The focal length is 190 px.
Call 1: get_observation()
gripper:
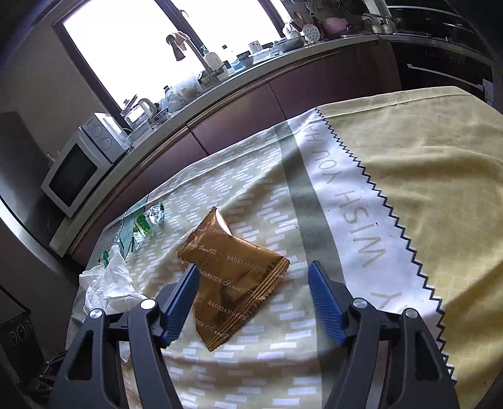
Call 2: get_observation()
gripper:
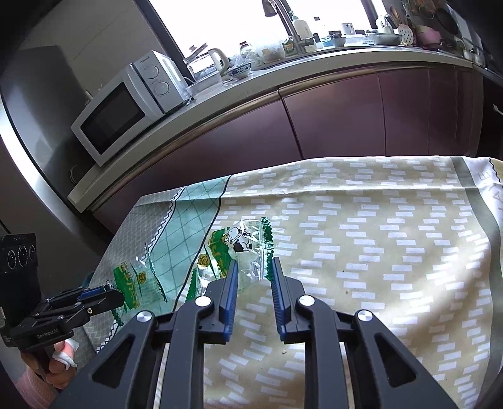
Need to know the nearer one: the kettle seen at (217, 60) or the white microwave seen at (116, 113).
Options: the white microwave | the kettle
the white microwave

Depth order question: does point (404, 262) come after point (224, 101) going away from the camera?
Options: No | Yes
No

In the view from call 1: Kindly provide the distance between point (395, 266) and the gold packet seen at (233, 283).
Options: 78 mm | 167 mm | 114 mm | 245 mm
114 mm

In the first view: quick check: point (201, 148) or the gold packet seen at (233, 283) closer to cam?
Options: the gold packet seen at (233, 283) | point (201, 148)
the gold packet seen at (233, 283)

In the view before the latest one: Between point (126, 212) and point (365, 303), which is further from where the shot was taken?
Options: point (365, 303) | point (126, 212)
point (126, 212)

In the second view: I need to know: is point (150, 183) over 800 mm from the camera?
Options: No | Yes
No

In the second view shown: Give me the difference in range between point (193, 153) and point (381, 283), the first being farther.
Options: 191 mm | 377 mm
377 mm

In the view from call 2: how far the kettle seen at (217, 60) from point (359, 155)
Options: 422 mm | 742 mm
742 mm

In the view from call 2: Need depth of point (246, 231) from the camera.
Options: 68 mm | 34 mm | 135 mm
135 mm

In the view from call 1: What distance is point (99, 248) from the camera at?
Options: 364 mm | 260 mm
364 mm

